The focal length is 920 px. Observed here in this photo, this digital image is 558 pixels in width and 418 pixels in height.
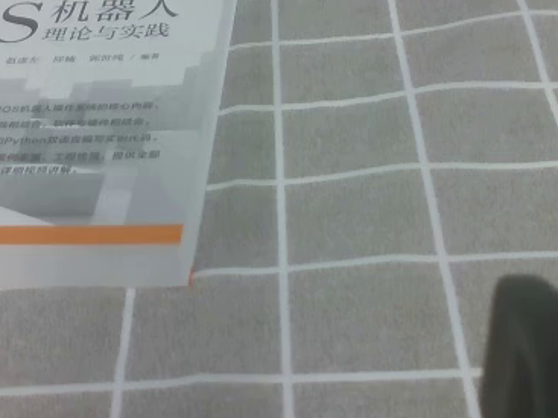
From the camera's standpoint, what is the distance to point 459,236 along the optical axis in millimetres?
267

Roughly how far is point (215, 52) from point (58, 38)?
60 millimetres

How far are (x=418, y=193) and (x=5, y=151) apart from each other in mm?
129

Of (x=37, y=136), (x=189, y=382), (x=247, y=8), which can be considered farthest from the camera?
(x=247, y=8)

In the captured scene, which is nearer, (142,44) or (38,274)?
(38,274)

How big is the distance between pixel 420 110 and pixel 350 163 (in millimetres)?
33

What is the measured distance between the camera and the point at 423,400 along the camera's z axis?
0.233 metres

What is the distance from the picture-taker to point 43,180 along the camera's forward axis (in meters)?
0.273

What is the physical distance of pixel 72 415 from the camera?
0.784ft

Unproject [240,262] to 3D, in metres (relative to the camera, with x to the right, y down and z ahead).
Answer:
(-0.011, 0.016, 0.269)

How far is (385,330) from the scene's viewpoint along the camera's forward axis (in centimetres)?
24.8

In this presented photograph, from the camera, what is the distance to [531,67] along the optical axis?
1.031 feet

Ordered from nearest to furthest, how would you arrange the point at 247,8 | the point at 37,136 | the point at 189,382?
the point at 189,382 < the point at 37,136 < the point at 247,8

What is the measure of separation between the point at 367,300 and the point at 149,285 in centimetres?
6.2

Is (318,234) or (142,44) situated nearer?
(318,234)

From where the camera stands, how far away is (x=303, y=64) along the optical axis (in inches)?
12.97

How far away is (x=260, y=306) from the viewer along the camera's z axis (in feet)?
0.843

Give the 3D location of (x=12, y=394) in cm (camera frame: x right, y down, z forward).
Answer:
(-7.1, 5.0, 24.5)

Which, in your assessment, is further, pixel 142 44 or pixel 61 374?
pixel 142 44

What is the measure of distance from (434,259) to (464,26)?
0.109m

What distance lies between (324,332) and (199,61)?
0.111 metres

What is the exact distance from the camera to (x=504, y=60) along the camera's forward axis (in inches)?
12.53

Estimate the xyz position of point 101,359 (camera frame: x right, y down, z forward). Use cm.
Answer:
(-4.8, 4.1, 24.9)
